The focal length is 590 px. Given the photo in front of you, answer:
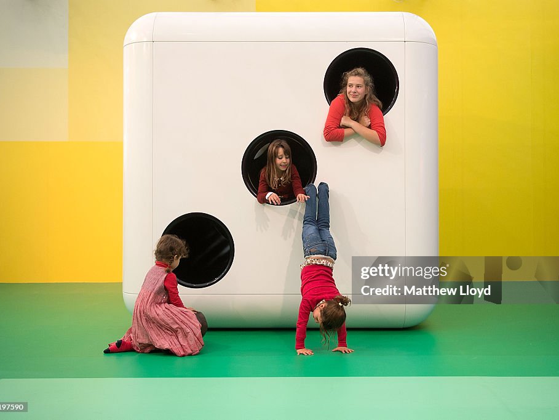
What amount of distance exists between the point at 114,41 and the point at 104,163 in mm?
1438

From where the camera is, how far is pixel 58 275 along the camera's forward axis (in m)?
7.08

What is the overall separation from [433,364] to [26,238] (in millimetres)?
5411

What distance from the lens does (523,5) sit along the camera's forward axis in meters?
6.85

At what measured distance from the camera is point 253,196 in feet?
13.8

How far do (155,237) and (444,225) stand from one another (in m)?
3.88

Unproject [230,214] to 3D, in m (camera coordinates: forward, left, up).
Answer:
(4.20, 0.35, -0.03)

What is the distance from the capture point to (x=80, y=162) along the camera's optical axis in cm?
702

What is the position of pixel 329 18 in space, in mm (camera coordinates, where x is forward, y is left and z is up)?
(4244, -358, 1376)

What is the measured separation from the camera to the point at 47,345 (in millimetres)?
3874

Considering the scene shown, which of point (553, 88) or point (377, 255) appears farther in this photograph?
point (553, 88)

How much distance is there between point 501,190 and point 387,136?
328 cm

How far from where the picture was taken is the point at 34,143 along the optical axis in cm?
703

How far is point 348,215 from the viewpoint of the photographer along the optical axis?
4.18 meters

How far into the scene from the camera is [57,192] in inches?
278

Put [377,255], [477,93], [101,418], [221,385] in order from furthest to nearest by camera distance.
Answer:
1. [477,93]
2. [377,255]
3. [221,385]
4. [101,418]

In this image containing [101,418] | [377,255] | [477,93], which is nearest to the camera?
[101,418]

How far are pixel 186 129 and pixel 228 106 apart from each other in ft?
1.11

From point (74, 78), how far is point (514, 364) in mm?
5779

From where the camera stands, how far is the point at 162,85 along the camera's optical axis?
4.22 m

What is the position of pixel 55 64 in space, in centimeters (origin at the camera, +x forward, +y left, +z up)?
(702, 264, 171)

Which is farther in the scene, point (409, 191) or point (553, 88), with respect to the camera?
point (553, 88)

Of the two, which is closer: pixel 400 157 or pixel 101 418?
pixel 101 418
